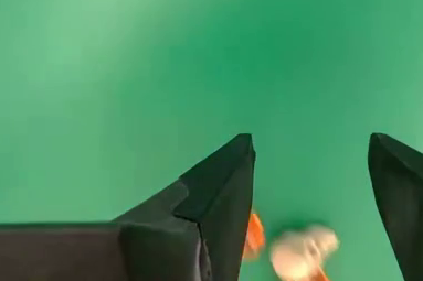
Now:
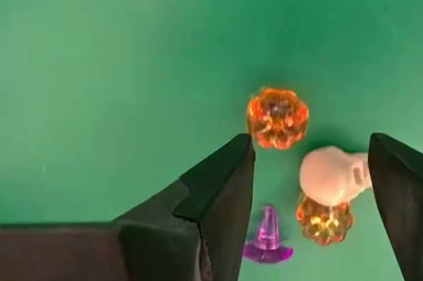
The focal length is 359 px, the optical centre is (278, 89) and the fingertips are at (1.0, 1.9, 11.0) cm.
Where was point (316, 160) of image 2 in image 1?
[278, 253]
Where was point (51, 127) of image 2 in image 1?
out of view
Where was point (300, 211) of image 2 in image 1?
out of view
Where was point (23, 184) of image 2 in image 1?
out of view
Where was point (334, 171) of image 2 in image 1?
[292, 257]
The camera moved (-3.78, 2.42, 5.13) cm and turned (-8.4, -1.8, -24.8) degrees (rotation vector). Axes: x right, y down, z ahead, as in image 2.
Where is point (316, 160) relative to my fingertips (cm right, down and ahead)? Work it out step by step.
In image 1: (278, 253)
Lens distortion: small
Corrected for the turn = (278, 253) rotated by (8.4, 1.8, 24.8) degrees = (234, 182)
Shift in x = 234 - 316 = -82 px
Pixels from centre = 234 - 278 = -44 px
Depth = (focal length * move right - pixels from centre * move ahead) / shift = (359 * (-3.78) - (-44) * 5.13) / (-82) = (-1357.02 - (-225.72)) / (-82) = -1131.3 / (-82) = 13.8 cm
Right of the camera = (x - centre x) * depth / focal length = (316 - 278) * 13.8 / 359 = 1.5 cm
Down from the camera = (y - centre y) * depth / focal length = (160 - 89) * 13.8 / 359 = 2.7 cm
From the fingertips = (right, down, depth) - fingertips = (1.5, 2.7, 13.8) - (1.0, 1.9, 11.0) = (0.5, 0.8, 2.8) cm
Is that point where the fingertips would close? no
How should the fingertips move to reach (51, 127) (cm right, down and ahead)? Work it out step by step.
In image 1: out of view, so can't triangulate
Depth ≈ 12.5 cm
Right of the camera = (x - centre x) * depth / focal length = (51 - 278) * 12.5 / 359 = -7.9 cm
Down from the camera = (y - centre y) * depth / focal length = (127 - 89) * 12.5 / 359 = 1.3 cm
From the fingertips = (right, down, depth) - fingertips = (-7.9, 1.3, 12.5) - (1.0, 1.9, 11.0) = (-8.9, -0.6, 1.5) cm
Is that point where the fingertips would close? no
